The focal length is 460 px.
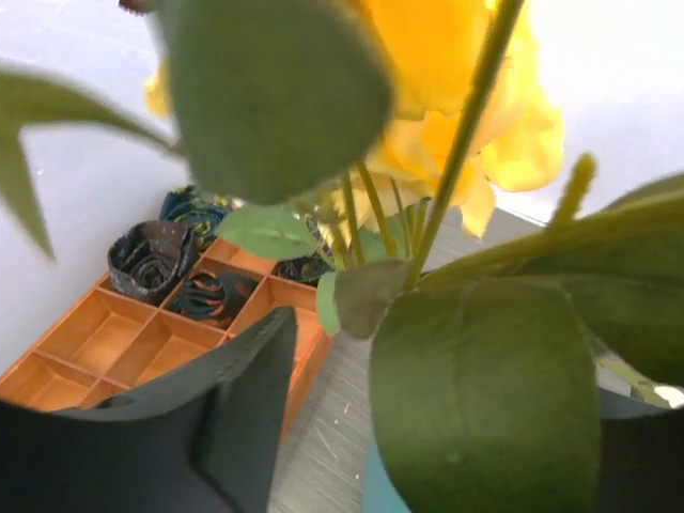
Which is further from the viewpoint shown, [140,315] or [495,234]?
[495,234]

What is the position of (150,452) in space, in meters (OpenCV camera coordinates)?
(-0.024, 0.024, 0.059)

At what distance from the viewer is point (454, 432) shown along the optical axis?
6.7cm

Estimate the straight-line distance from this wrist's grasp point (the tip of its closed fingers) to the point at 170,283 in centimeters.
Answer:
40.1

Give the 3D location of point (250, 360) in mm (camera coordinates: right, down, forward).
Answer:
(-19, 22, 101)

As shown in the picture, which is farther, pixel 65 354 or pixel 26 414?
pixel 65 354

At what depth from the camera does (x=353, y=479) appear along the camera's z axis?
410 mm

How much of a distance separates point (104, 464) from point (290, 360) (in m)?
0.09

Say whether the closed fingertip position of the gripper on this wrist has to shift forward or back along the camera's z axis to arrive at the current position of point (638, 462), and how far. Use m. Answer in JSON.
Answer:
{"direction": "back", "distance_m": 0.103}

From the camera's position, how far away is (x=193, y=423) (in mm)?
71

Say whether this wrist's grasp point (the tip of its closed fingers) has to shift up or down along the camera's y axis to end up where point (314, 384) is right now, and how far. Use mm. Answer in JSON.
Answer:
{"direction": "down", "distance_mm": 112}

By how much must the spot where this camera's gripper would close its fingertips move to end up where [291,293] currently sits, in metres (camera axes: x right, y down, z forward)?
(-0.065, 0.021, 0.372)

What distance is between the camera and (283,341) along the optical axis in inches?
5.17

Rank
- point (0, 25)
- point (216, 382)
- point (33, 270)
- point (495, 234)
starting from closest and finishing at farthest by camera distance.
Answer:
point (216, 382) < point (0, 25) < point (33, 270) < point (495, 234)

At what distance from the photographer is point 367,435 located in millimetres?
437

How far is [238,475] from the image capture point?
0.09 meters

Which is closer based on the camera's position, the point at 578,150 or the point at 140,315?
the point at 140,315

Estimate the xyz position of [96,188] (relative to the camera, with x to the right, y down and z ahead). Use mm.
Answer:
(-264, -73, 522)

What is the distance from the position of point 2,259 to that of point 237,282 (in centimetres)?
22.5

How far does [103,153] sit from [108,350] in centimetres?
21.0

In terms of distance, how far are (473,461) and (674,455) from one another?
2.9cm

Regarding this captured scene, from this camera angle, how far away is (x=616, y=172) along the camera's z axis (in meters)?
0.54

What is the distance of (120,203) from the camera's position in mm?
553

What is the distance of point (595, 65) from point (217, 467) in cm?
56.2

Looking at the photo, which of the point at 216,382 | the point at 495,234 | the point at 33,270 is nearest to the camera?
the point at 216,382

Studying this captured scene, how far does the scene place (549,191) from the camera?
0.61 meters

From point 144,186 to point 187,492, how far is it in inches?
21.78
